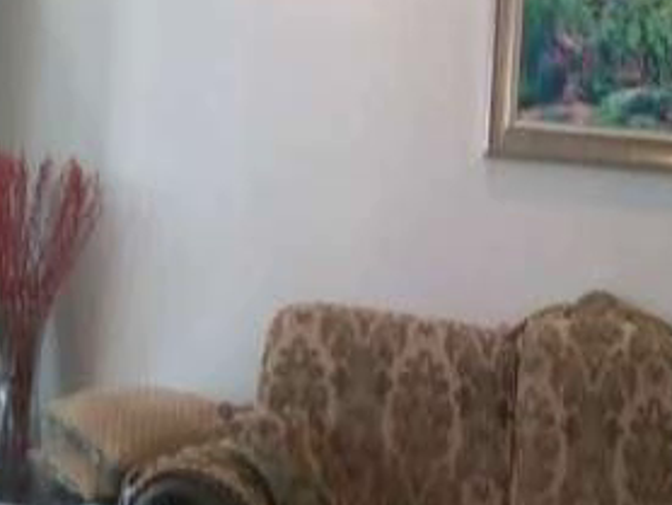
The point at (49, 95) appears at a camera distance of 281.1 cm.
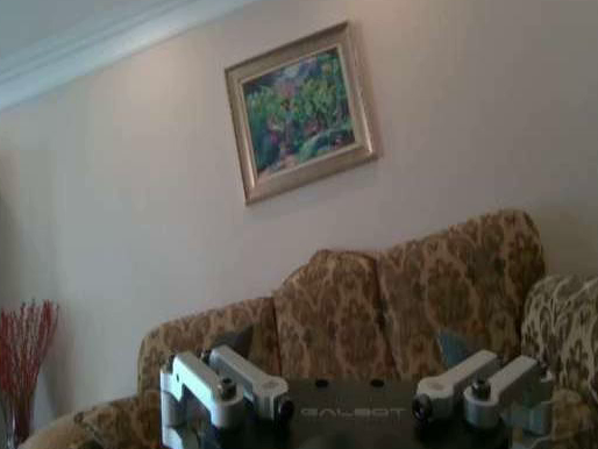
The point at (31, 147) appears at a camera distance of 257.0 cm.
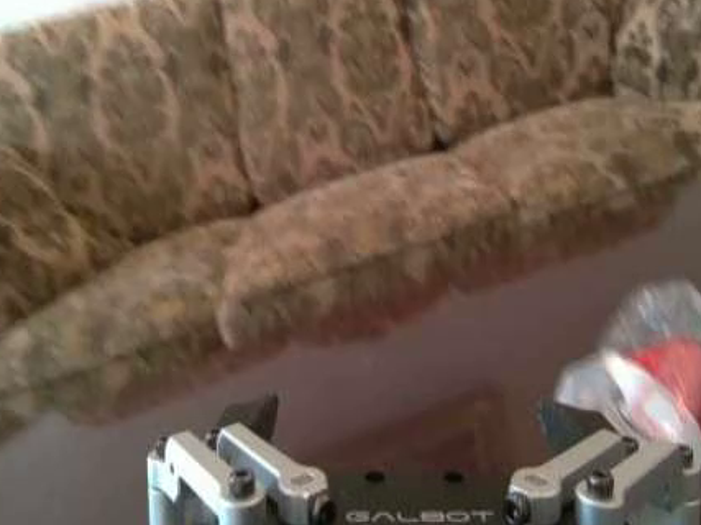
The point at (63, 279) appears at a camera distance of 121.6 cm.
